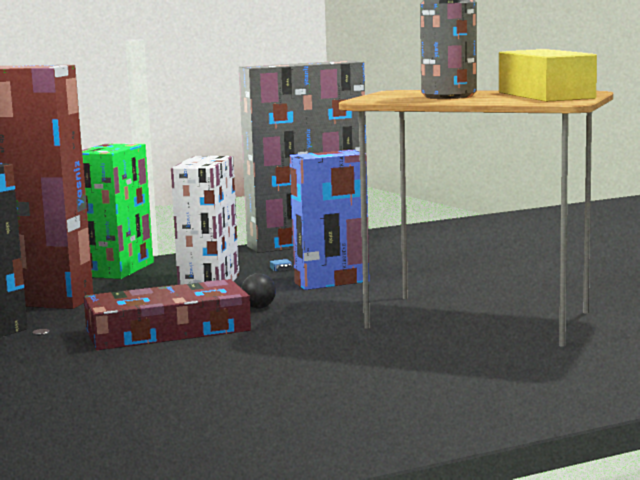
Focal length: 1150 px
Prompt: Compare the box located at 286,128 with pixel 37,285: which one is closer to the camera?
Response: Pixel 37,285.

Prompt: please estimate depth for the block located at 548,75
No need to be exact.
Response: Approx. 4 ft.

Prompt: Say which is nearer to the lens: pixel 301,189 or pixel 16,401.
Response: Pixel 16,401.

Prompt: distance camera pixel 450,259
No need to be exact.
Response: Approx. 5 ft.

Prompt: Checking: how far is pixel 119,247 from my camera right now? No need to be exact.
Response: Approx. 5 ft.

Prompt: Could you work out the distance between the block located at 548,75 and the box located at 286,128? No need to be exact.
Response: Approx. 2 ft.

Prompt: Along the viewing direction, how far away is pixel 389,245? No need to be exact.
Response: Approx. 6 ft.

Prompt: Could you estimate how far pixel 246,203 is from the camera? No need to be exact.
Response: Approx. 6 ft.

